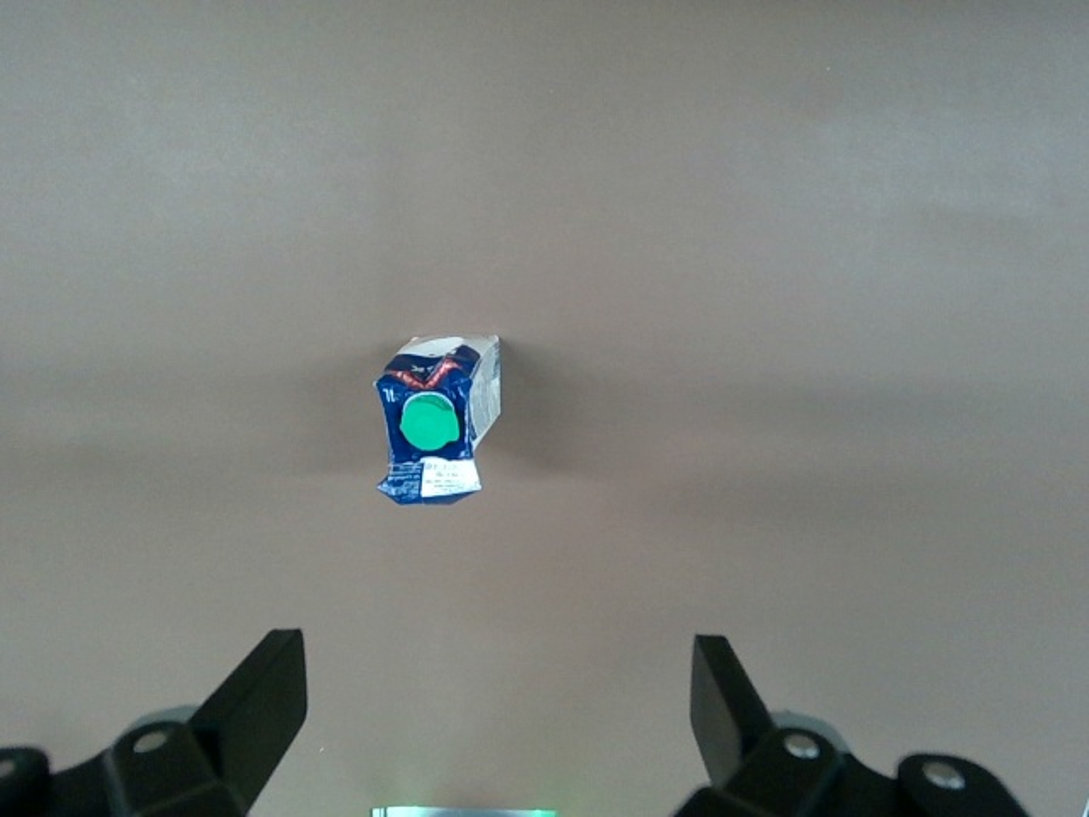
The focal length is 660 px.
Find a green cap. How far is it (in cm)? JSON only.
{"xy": [429, 426], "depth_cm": 38.3}
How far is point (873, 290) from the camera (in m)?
0.56
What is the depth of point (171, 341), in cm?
56.0
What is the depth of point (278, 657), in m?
0.14
